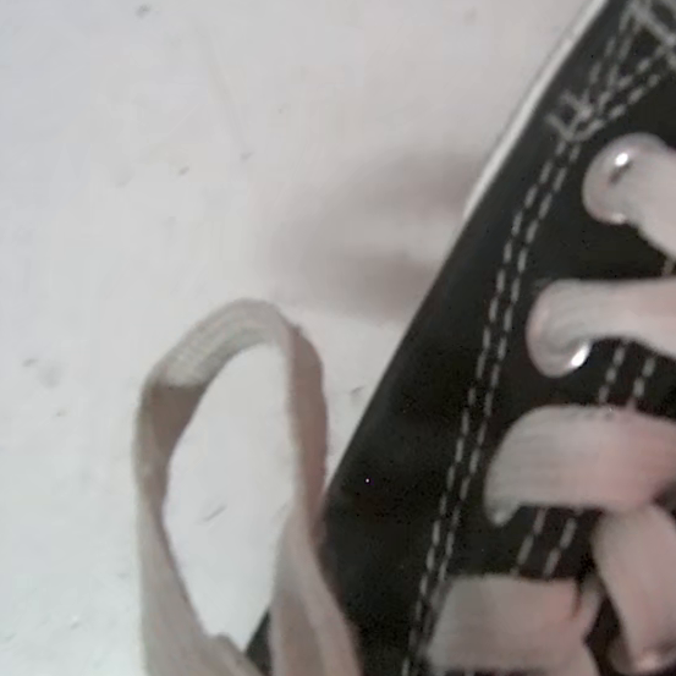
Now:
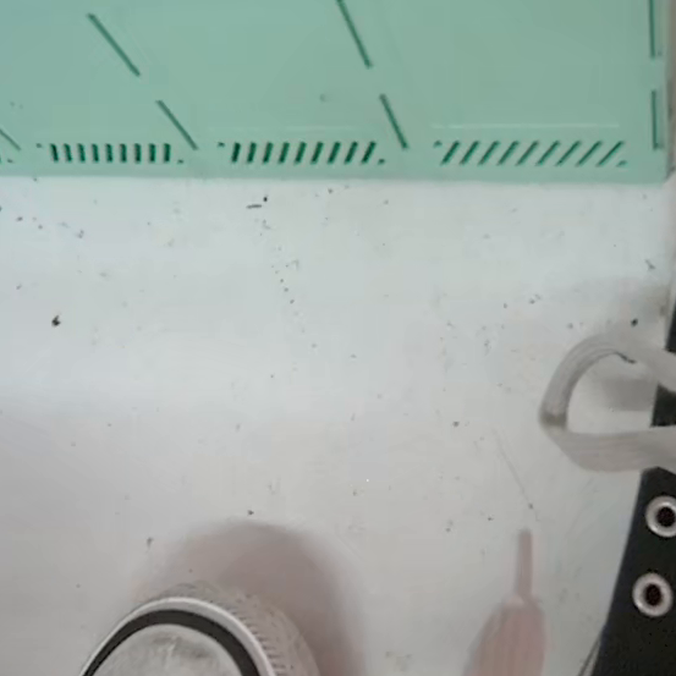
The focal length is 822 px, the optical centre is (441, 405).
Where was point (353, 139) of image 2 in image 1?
out of view
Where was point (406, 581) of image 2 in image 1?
[62, 250]
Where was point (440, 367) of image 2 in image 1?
out of view
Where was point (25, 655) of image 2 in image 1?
out of view
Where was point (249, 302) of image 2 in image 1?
out of view
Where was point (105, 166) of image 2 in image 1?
out of view
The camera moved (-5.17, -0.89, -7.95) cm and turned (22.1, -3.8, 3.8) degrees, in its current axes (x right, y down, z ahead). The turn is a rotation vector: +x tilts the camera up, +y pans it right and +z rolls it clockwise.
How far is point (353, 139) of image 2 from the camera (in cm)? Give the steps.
In image 1: out of view, so can't triangulate
Estimated depth ≈ 27.2 cm
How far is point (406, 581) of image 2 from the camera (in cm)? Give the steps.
In image 1: (62, 250)
Lens distortion: small, but non-square pixels can throw off triangulation
Estimated depth ≈ 24.1 cm
